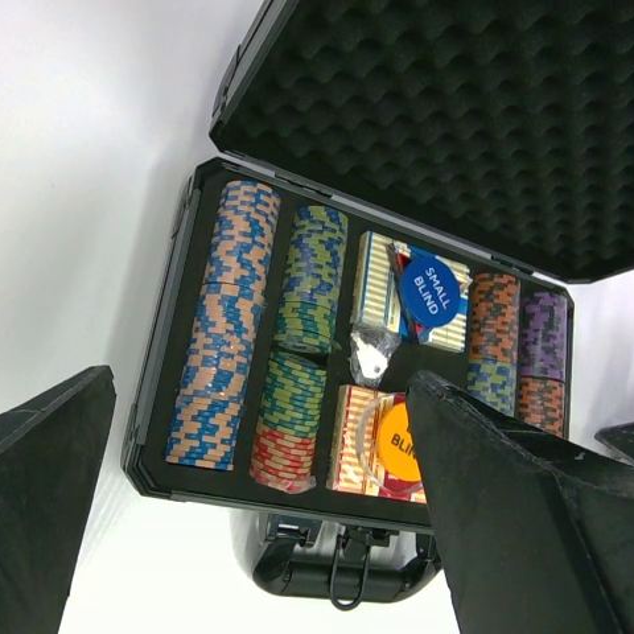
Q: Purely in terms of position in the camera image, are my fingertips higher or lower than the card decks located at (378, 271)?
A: In the camera image, the fingertips appear lower than the card decks located at (378, 271).
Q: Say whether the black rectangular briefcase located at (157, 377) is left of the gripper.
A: yes
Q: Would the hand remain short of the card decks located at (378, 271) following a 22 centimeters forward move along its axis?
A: no
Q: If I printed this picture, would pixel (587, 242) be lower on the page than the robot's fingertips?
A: No.
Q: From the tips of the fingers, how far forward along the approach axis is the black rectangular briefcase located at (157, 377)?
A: About 8.2 centimeters.
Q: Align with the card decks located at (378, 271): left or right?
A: For the card decks located at (378, 271), it's right.
